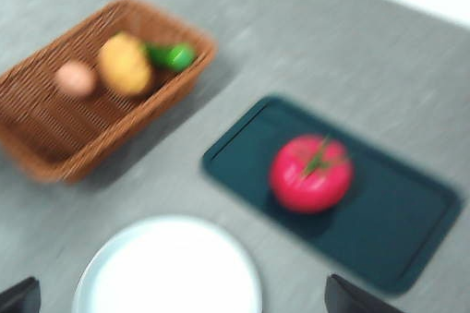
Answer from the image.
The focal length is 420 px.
measured fingertip distance to the tomato (inches): 13.0
the plate at (167, 307) gripper-relative location (inches): left: 0.6, down: 7.8, forward: 9.9
the dark tray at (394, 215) left or right of hand: right
the dark tray approach depth from the fingertips (inches): 12.2
